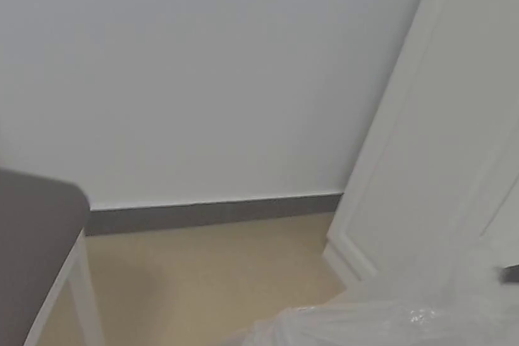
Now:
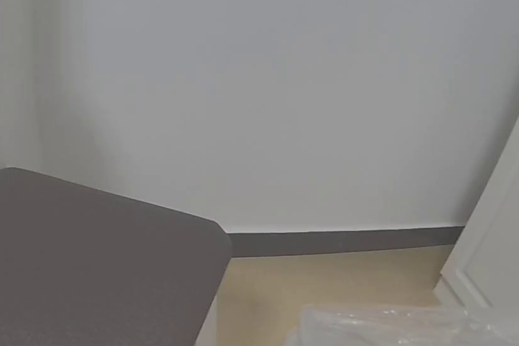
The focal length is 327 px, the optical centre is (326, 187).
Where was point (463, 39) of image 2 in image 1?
[340, 14]
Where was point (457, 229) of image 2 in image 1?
[337, 196]
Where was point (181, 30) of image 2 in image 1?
[57, 4]
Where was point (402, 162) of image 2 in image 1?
[284, 133]
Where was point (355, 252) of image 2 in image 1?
[244, 223]
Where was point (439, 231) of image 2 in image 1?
[320, 199]
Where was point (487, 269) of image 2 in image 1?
[365, 231]
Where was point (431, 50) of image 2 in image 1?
[308, 24]
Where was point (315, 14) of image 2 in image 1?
out of view
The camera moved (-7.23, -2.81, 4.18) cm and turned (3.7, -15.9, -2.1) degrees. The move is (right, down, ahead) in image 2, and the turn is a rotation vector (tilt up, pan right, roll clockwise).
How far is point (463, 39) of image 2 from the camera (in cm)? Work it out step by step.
In image 1: (340, 14)
Lens distortion: too large to triangulate
Estimated depth ~ 77.2 cm
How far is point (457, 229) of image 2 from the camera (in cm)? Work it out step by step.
In image 1: (337, 196)
Lens distortion: too large to triangulate
Estimated depth ~ 118.2 cm
